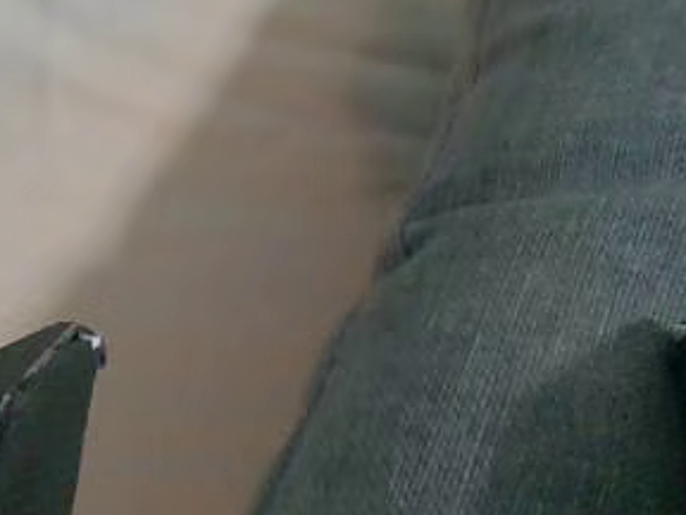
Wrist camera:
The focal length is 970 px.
[request] Camera distance of point (584, 5) (centimeters)?
[reply] 15.5
[request] Depth-wise, point (565, 499) or point (222, 15): which comes first?
[reply] point (565, 499)
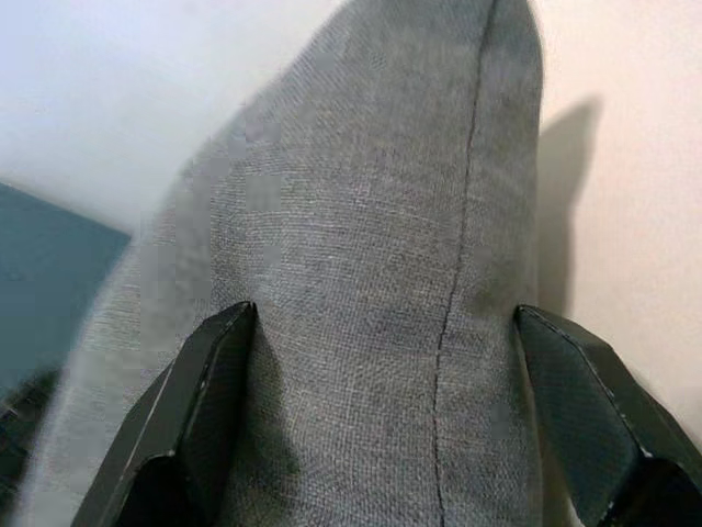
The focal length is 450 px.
[request] Camera distance of point (324, 136) (centimeters)?
[reply] 10.6
[request] Depth-wise, point (234, 310) or point (165, 396): which comes first?
[reply] point (165, 396)
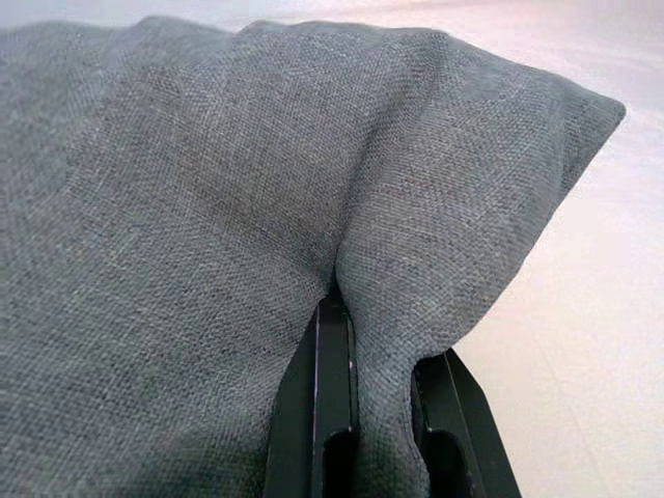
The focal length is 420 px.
[request] Camera distance of point (402, 398) (centimeters)?
[reply] 6.6
[request] Depth-wise, point (492, 143) or point (40, 392): which comes first?
[reply] point (40, 392)
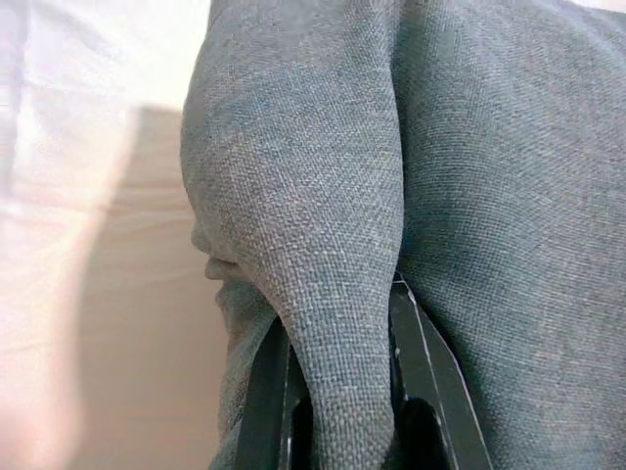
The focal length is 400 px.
[request] Camera distance of point (438, 250) (centimeters)?
[reply] 9.0
[request] Depth-wise, point (116, 226) or point (368, 395): which comes first?
[reply] point (368, 395)
